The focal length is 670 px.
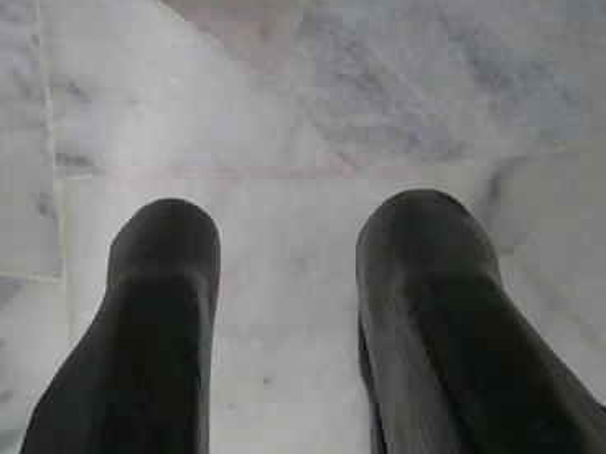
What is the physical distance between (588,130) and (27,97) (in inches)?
20.94

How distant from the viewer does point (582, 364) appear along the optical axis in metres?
0.637

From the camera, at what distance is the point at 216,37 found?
25.04 inches

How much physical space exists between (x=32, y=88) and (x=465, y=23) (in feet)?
1.378

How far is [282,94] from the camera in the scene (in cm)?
63.5

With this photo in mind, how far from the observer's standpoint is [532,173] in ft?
2.079

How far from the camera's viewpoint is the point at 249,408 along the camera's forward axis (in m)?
0.643

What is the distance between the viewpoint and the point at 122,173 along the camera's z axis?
0.645 metres

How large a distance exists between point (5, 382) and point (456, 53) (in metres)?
0.541

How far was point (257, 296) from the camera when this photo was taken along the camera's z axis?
0.642m

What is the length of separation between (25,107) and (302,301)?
0.333 m

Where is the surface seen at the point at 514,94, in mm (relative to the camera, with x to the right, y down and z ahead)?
(192, -121, 632)

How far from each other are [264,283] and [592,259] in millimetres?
297

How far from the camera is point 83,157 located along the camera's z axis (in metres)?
0.646

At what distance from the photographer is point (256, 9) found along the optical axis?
63.5 cm

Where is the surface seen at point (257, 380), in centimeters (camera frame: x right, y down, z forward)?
(-4.4, 14.6, 64.3)

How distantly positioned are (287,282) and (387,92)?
20.0 centimetres

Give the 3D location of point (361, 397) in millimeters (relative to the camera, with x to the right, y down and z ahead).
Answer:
(53, 158, 638)
